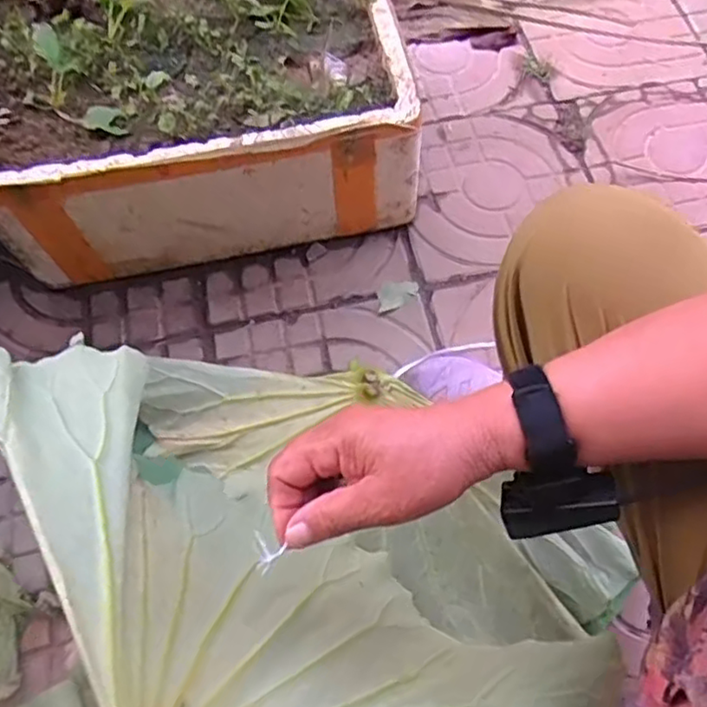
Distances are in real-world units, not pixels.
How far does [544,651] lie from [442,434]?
0.302 m

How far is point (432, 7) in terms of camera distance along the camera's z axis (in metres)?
1.296

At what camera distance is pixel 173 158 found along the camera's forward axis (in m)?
0.800

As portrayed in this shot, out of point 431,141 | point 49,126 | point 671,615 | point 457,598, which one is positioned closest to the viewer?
point 671,615

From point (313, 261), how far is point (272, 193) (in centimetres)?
14.4

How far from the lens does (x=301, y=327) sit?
0.957 meters

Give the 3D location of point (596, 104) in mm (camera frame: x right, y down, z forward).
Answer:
(460, -471, 1208)

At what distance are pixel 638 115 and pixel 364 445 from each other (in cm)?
108.9

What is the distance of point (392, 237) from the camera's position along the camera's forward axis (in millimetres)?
1022

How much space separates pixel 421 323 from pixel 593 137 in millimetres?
507

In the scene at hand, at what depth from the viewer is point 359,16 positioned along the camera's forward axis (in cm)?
97.1

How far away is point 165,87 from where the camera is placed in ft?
2.945

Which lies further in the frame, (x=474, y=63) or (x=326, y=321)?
(x=474, y=63)

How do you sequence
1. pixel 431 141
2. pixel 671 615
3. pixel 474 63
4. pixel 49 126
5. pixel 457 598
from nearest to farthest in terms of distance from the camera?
pixel 671 615 → pixel 457 598 → pixel 49 126 → pixel 431 141 → pixel 474 63

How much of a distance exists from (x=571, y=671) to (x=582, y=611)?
230 mm

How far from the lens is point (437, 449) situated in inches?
14.23

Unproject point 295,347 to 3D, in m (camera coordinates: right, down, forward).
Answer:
(-0.082, -0.008, 0.942)

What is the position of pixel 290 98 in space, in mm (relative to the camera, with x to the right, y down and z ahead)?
(-82, -340, 883)

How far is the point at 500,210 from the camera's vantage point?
41.42 inches

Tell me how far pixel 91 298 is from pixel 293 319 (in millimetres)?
303

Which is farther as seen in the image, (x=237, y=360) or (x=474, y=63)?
(x=474, y=63)

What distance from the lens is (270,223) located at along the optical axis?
3.128ft

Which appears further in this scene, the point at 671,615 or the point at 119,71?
the point at 119,71
